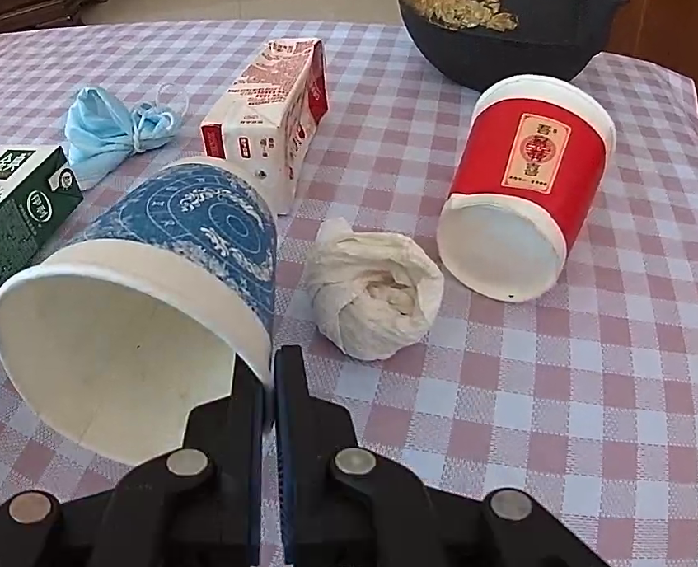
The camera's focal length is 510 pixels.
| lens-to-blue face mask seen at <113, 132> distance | 268 millimeters |
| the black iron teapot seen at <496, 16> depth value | 259 millimeters |
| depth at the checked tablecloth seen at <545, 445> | 163 millimeters |
